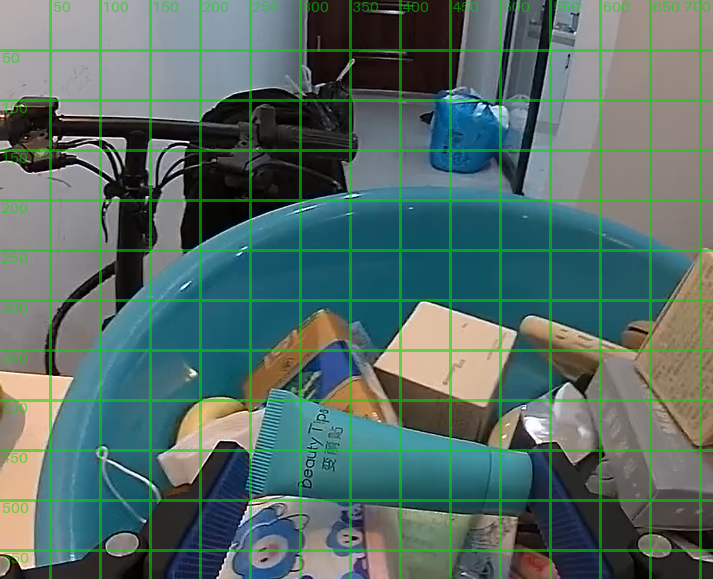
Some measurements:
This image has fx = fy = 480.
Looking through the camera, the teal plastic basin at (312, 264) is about 25.4 centimeters away.
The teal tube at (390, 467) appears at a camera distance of 10.4 centimeters.
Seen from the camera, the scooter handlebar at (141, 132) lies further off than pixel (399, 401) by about 23.2 centimeters.
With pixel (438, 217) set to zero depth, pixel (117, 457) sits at -13.6 centimeters.
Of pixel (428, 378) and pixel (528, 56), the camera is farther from pixel (528, 56).
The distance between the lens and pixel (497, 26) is 248.5 centimeters.
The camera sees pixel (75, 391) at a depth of 15.0 centimeters.
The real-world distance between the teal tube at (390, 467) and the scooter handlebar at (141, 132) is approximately 46.4 centimeters.
